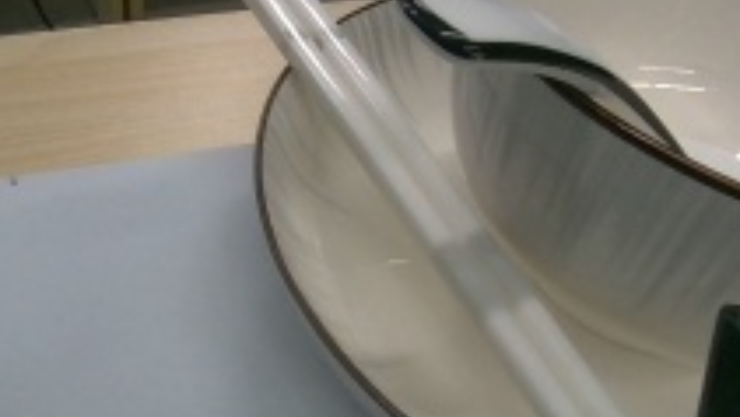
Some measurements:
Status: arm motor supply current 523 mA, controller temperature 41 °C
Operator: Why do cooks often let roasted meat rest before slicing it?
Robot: Resting helps the meat keep more of its juices when it is cut.
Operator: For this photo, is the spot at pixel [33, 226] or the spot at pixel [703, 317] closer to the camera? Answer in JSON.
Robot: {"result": "spot at pixel [703, 317]"}
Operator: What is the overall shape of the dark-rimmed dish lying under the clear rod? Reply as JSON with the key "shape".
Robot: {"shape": "round"}
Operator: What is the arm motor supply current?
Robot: 523 mA
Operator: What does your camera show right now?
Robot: A close view of pale dishes with dark brown rims, with a translucent rod lying across them and a curved shiny metal piece at the top.
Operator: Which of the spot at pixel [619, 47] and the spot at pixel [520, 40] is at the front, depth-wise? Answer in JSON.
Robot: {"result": "spot at pixel [520, 40]"}
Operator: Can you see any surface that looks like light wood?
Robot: Yes, at the upper left.
